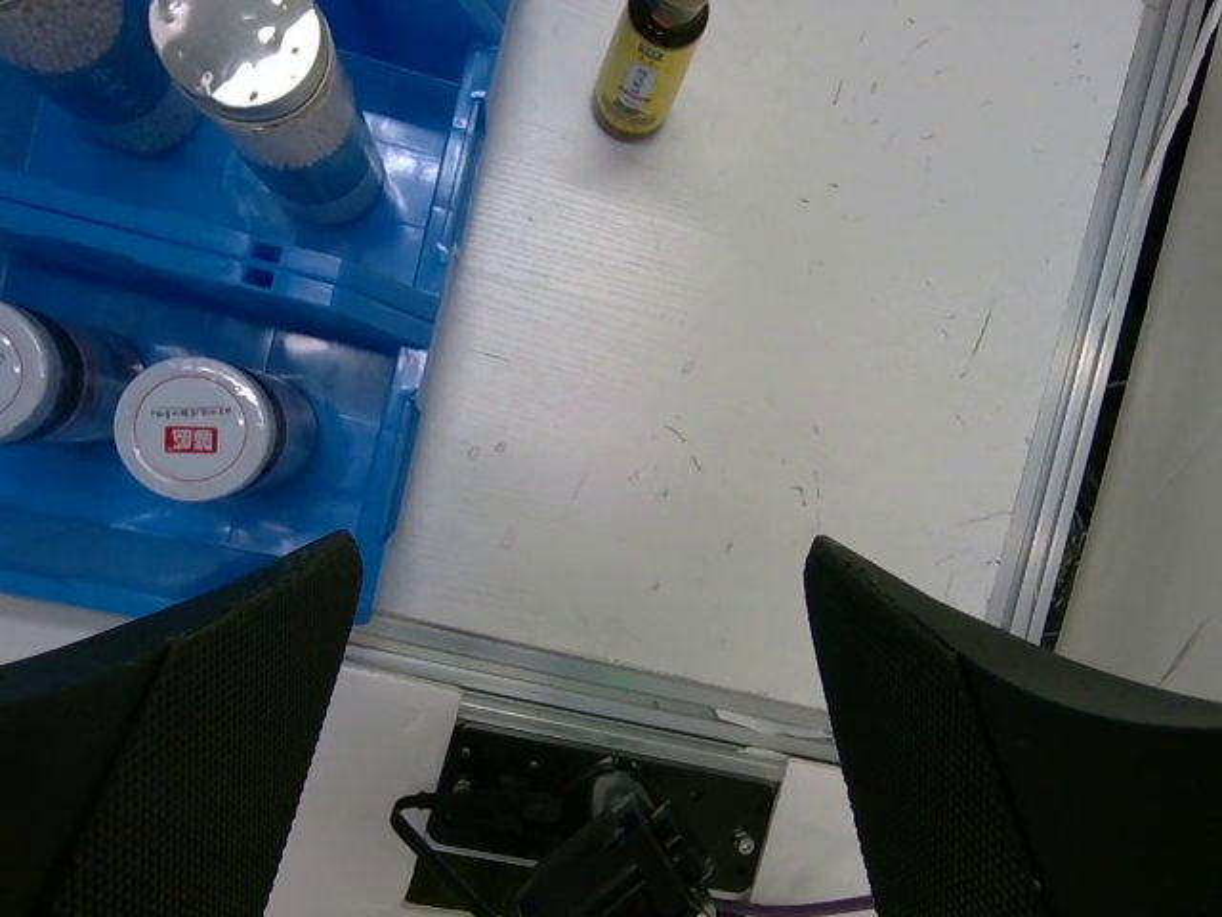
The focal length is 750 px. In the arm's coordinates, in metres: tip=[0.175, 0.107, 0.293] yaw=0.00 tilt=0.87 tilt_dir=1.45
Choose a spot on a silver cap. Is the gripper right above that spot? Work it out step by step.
Silver cap: at (252, 58)
Spot straight below the gripper: (530, 486)
Gap right in the image ≈ -0.103 m
Gap up in the image ≈ 0.156 m
Image right, in the arm's axes = (cos(yaw), sin(yaw)) = (cos(0.00), sin(0.00)) = (1.000, 0.000)
Image up, in the arm's axes = (-sin(yaw), cos(yaw)) = (0.000, 1.000)
Move = gap right × image right + gap up × image up = -0.103 × (1.000, 0.000) + 0.156 × (0.000, 1.000) = (-0.103, 0.156) m
Goal = tip + move = (0.175, 0.107) + (-0.103, 0.156) = (0.072, 0.263) m
Length of the move = √((-0.103)² + 0.156²) = 0.187 m
Lined up (within 0.02 m)? 0.187 ≥ 0.02, so no
